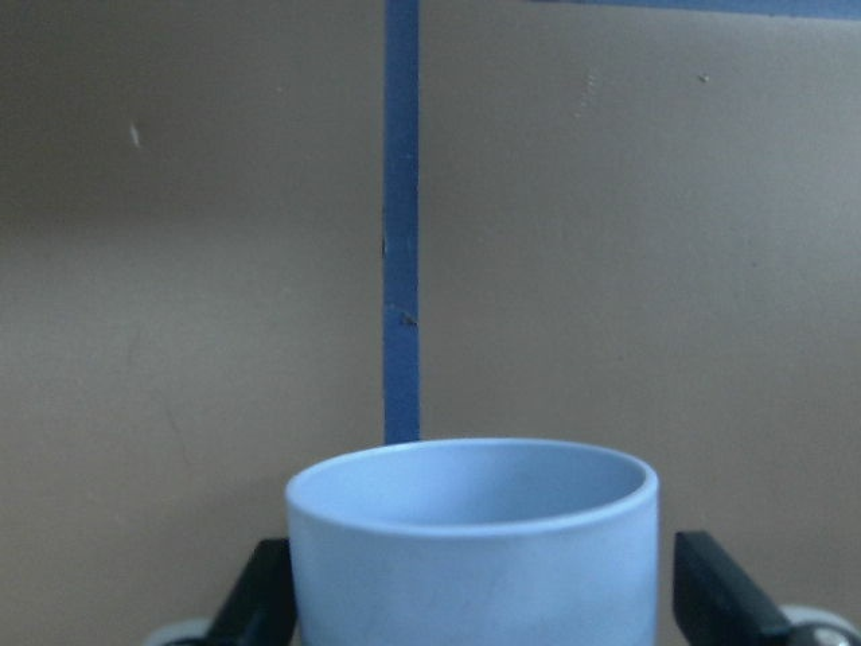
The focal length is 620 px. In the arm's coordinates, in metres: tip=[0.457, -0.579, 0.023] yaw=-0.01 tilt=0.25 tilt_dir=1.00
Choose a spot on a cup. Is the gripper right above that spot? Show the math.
Cup: at (471, 553)
Going straight down, the gripper lands at: (479, 550)
Gap right in the image ≈ -0.010 m
Gap up in the image ≈ 0.012 m
Image right, in the arm's axes = (cos(yaw), sin(yaw)) = (cos(-0.01), sin(-0.01)) = (1.000, -0.010)
Image up, in the arm's axes = (-sin(yaw), cos(yaw)) = (0.010, 1.000)
Move = gap right × image right + gap up × image up = -0.010 × (1.000, -0.010) + 0.012 × (0.010, 1.000) = (-0.010, 0.012) m
Target = tip + move = (0.457, -0.579) + (-0.010, 0.012) = (0.447, -0.567) m
Length of the move = √((-0.010)² + 0.012²) = 0.016 m
Lined up (within 0.02 m)? 0.016 < 0.02, so yes
